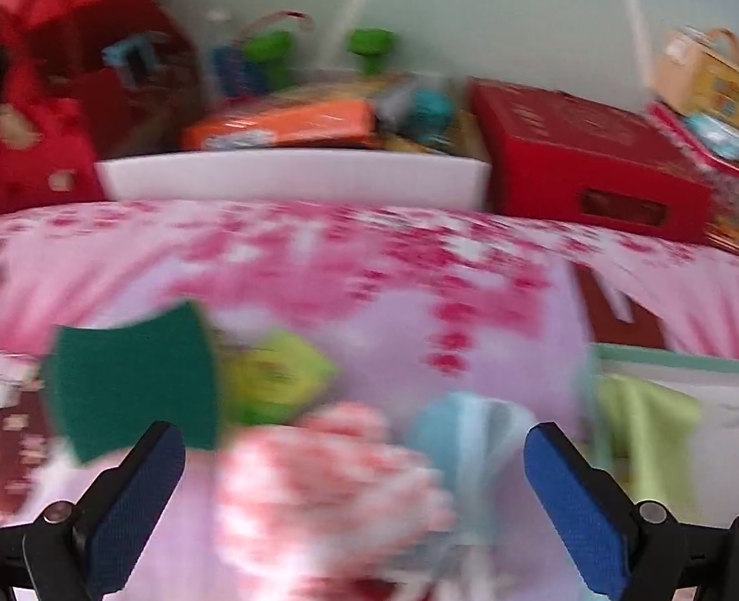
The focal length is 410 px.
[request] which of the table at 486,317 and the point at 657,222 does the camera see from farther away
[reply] the point at 657,222
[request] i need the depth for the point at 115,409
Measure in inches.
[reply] 6.4 in
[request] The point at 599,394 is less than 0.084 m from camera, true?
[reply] no
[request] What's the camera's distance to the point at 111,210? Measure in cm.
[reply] 36.4 cm
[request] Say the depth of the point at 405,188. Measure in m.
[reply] 0.385 m
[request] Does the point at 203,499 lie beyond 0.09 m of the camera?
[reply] yes
